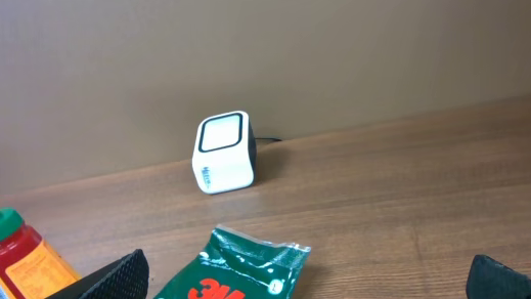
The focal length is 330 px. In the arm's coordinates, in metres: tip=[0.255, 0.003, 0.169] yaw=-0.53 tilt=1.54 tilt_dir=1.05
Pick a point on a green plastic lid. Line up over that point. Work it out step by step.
Green plastic lid: pixel (2, 220)
Going straight down, the gripper lands: below the picture
Error right in the picture ≈ -0.235 m
Error up in the picture ≈ 0.120 m
Picture right, in the arm's axes = (cos(yaw), sin(yaw)) = (cos(-0.53), sin(-0.53)) = (0.863, -0.506)
Picture up, in the arm's axes = (-sin(yaw), cos(yaw)) = (0.506, 0.863)
Move = error right * picture right + error up * picture up = -0.235 * (0.863, -0.506) + 0.120 * (0.506, 0.863) = (-0.142, 0.222) m
Goal = tip + move = (0.255, 0.003) + (-0.142, 0.222) = (0.113, 0.225) m
Distance to move = sqrt((-0.142)^2 + 0.222^2) = 0.264 m
Lined up already (within 0.02 m)? 0.264 >= 0.02, so no
